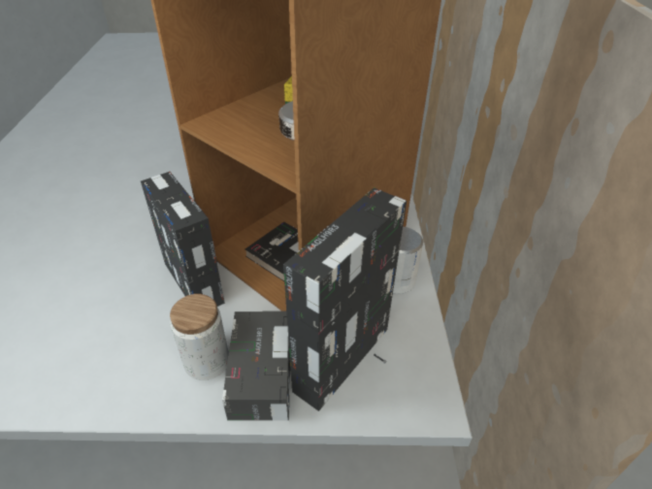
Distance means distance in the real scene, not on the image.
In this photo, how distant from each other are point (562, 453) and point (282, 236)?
2.173ft

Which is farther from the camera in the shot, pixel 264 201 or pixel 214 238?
pixel 264 201

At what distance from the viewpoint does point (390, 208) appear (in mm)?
649

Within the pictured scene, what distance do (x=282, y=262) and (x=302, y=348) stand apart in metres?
0.31

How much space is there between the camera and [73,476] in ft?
4.99

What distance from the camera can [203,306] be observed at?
0.71 m

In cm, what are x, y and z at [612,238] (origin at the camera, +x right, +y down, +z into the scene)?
(43.2, -1.0, 75.0)

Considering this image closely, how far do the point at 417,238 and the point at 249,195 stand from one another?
1.193 feet

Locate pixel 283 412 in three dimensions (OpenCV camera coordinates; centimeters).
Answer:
(-6.3, 24.8, 70.4)

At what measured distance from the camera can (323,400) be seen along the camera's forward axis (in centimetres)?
72.7

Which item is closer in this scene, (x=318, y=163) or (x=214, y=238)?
(x=318, y=163)

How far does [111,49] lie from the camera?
6.139 feet

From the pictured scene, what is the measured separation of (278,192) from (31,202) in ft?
1.98

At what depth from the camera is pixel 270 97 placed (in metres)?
0.87

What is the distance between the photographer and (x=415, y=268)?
2.887 ft

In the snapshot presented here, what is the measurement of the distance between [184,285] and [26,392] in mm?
298

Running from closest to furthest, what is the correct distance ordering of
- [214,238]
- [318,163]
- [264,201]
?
[318,163] < [214,238] < [264,201]

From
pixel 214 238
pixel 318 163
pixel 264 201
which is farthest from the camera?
pixel 264 201

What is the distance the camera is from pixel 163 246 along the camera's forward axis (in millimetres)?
892

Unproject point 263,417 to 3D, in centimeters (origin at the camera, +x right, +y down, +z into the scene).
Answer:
(-9.4, 25.8, 71.2)

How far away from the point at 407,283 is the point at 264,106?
412 millimetres

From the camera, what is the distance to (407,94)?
746 millimetres
